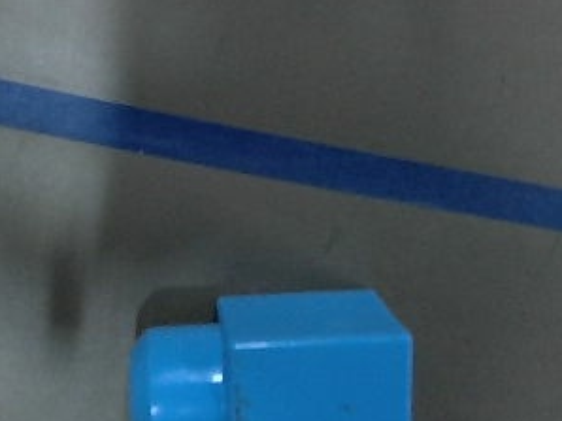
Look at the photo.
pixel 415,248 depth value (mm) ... 208
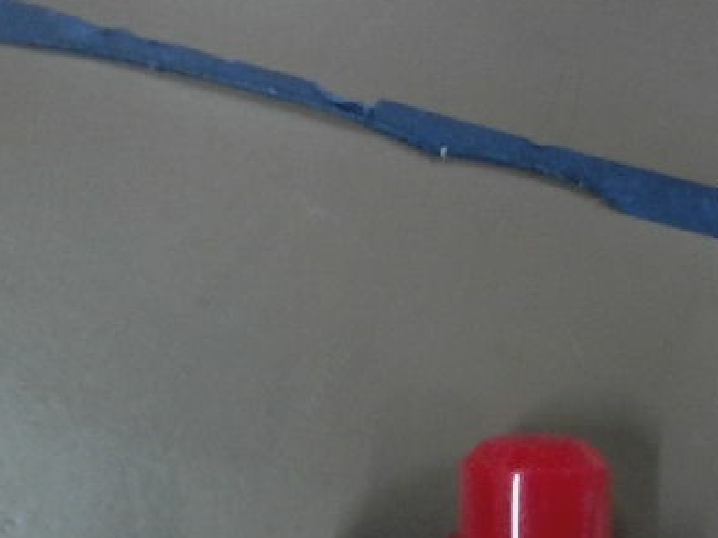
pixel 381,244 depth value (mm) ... 171
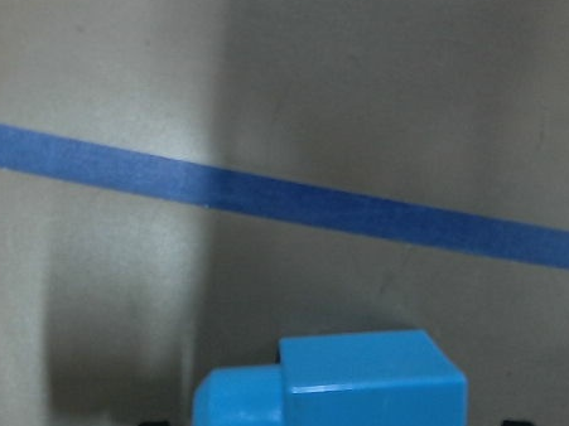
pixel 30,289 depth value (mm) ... 141
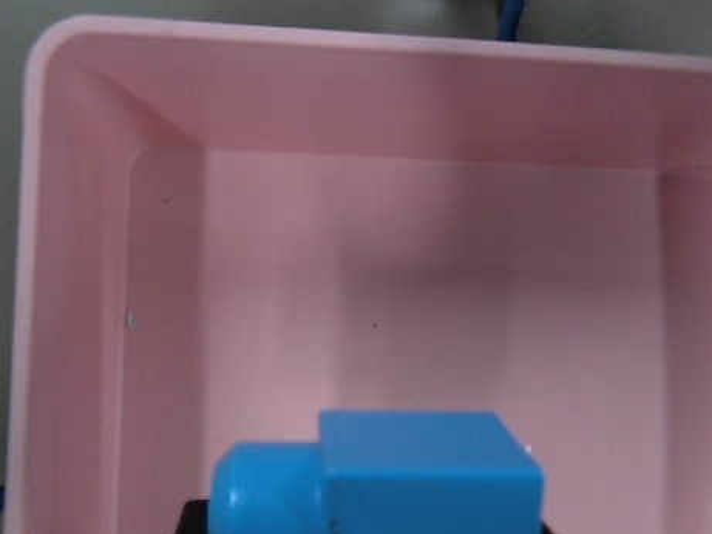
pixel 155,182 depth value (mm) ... 263
